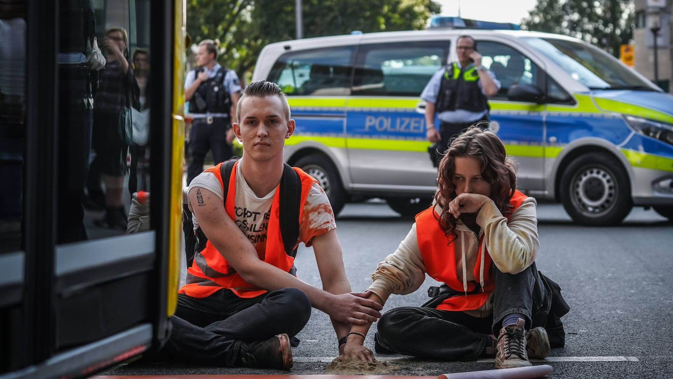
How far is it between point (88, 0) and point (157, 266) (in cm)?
102

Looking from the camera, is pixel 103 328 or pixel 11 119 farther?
pixel 11 119

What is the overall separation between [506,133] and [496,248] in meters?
6.06

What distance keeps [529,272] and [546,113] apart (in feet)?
19.5

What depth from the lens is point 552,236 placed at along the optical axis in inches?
352

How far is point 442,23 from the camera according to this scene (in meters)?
10.8

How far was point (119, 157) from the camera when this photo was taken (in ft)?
9.56

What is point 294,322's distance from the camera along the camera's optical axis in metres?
3.88

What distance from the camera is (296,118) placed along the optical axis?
11.1 m

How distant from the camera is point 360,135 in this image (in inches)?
416

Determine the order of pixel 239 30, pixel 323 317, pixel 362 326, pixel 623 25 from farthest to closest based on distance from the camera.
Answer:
1. pixel 623 25
2. pixel 239 30
3. pixel 323 317
4. pixel 362 326

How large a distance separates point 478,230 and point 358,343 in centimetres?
74

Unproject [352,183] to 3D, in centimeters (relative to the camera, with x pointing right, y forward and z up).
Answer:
(19, 1073, 8)

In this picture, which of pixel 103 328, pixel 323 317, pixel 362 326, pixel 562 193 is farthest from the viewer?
pixel 562 193

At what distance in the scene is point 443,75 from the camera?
9.70 meters

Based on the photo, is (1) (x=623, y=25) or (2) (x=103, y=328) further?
(1) (x=623, y=25)

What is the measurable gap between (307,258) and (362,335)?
4.24 meters

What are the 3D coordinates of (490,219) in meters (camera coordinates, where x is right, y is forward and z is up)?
(0.64, 3.80, -0.12)

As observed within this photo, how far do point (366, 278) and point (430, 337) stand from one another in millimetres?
2584

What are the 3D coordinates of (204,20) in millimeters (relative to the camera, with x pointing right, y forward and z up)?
(-4452, 30688, 5694)

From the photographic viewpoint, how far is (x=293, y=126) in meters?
4.26

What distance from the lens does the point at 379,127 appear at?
34.1 feet
